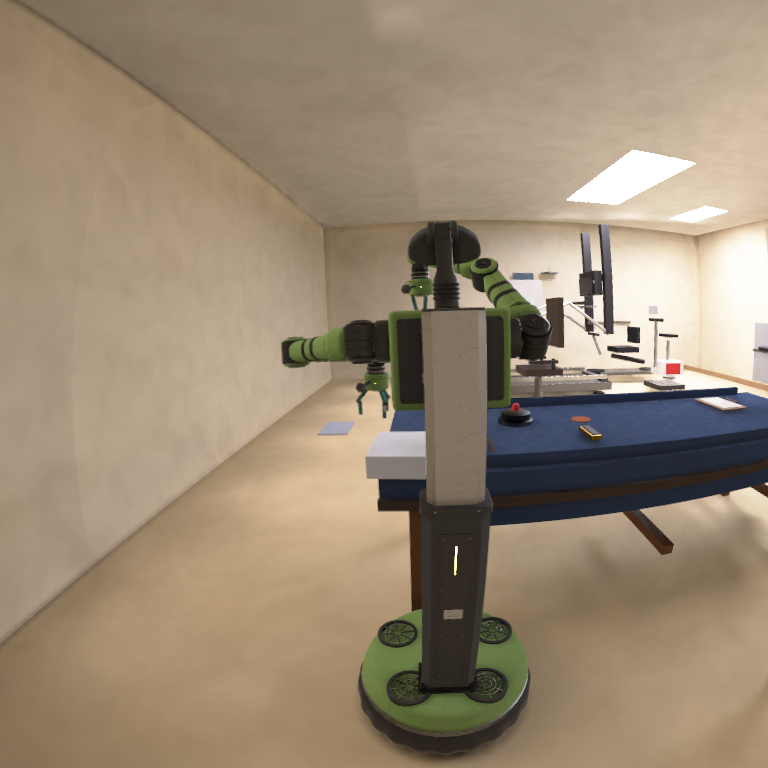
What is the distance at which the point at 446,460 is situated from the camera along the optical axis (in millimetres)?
789

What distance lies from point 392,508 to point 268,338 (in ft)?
13.30

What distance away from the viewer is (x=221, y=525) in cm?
237.8

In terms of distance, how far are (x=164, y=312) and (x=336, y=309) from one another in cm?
560.4

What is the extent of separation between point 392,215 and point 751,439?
7.06m

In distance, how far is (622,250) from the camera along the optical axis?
7366mm

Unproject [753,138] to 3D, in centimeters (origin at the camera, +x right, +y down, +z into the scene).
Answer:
(390.8, -259.6, 228.1)

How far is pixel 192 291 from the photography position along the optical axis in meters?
3.12

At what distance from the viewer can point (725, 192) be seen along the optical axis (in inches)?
157.35

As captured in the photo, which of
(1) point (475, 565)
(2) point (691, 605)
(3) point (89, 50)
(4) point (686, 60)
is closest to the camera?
(1) point (475, 565)

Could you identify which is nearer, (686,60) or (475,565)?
(475,565)

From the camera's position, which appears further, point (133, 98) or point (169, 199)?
point (169, 199)

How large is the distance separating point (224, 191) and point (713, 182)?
6.46 m

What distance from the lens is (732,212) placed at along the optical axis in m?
4.80

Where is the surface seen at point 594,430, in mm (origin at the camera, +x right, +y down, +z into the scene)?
(884, 195, 1498)

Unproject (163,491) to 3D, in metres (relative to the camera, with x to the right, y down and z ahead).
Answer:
(-1.663, 0.811, 2.601)

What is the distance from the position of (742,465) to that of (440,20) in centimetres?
297.4

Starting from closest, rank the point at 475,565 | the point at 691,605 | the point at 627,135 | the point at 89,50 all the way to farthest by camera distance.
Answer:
the point at 475,565 → the point at 691,605 → the point at 89,50 → the point at 627,135

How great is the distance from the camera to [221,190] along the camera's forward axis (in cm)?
351.3

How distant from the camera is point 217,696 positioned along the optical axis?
1046 mm

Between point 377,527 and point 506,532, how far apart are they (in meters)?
0.79

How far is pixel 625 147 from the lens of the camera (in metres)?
3.42

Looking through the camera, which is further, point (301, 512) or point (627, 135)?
point (627, 135)
